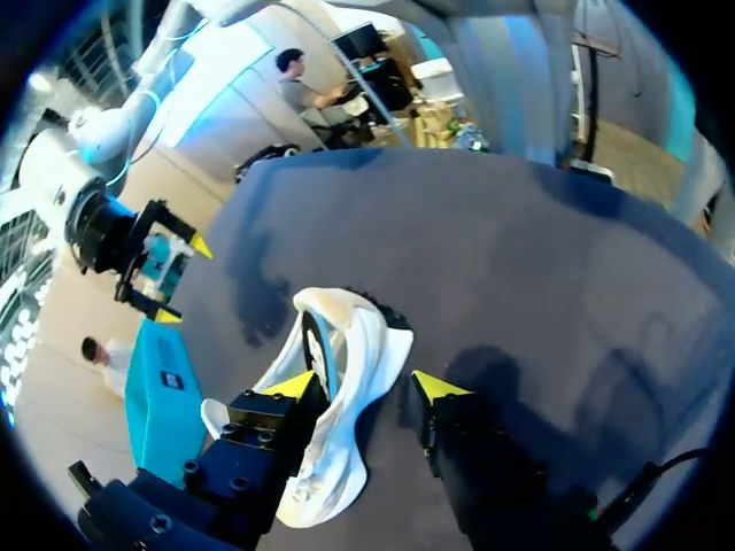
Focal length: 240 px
Tell me how far into the scene the small label located at (172, 379) sits, measured from the camera.
a: 37 cm
b: 69 cm
Answer:
a
Would you say pixel (448, 158) lies more than 61 cm from where the camera is?
a: No
b: Yes
Answer:
a
Is pixel (538, 426) set back farther from the camera than pixel (432, 113)?
a: No
b: Yes
Answer:
a
